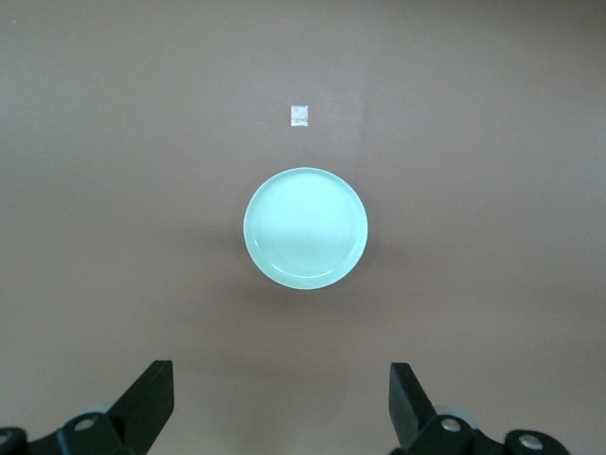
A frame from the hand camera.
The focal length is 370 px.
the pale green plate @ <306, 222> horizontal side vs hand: Right
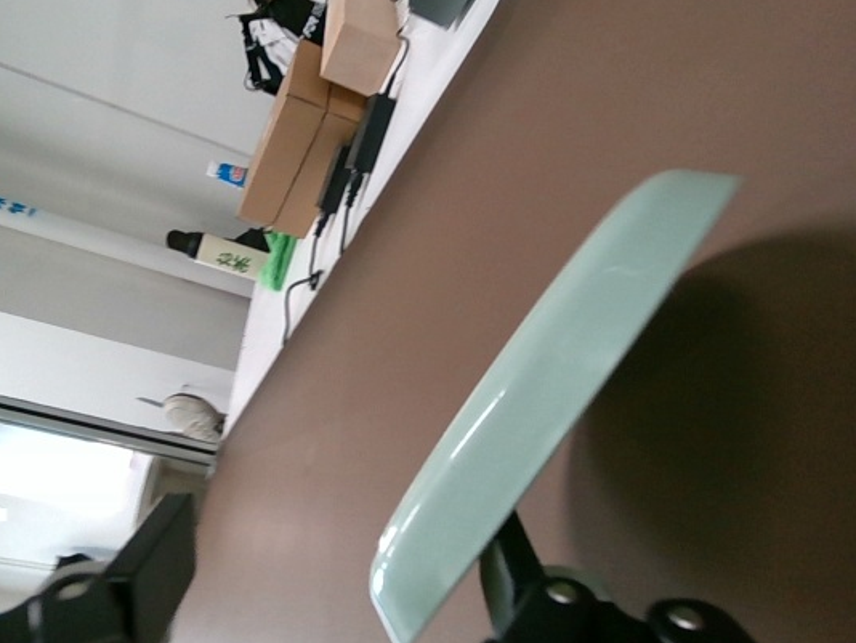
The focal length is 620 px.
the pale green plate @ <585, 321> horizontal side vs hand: Right
